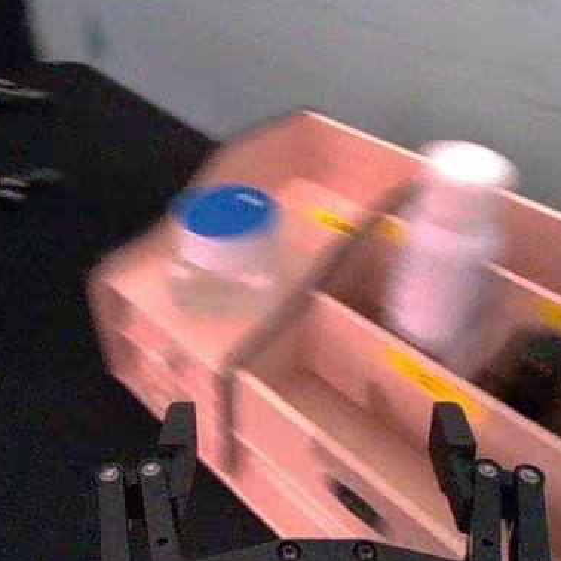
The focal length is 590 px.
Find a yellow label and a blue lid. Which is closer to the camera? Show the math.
Yellow label: pixel (420, 379), depth ≈ 27.4 cm
Blue lid: pixel (223, 211), depth ≈ 30.3 cm
Comparison: 27.4 < 30.3
Answer: yellow label
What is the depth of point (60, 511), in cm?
31.8
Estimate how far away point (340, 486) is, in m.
0.255
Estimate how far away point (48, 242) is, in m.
0.519
